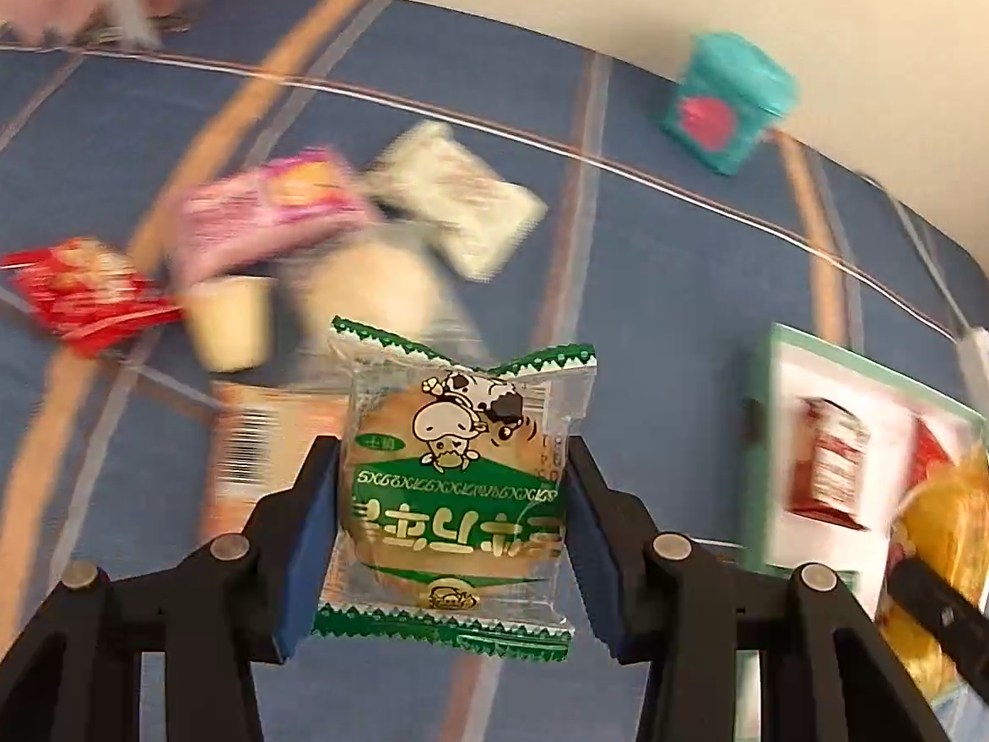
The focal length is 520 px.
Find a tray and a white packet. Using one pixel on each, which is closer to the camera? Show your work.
Tray: at (776, 354), depth ≈ 25.1 cm
White packet: at (460, 197), depth ≈ 27.9 cm
Comparison: 25.1 < 27.9
Answer: tray
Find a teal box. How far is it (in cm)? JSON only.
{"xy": [730, 105], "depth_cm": 30.8}
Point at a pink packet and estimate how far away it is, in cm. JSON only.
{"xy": [270, 210], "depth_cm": 23.8}
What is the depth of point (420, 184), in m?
0.280
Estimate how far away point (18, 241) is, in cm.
24.5
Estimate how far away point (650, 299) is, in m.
0.285
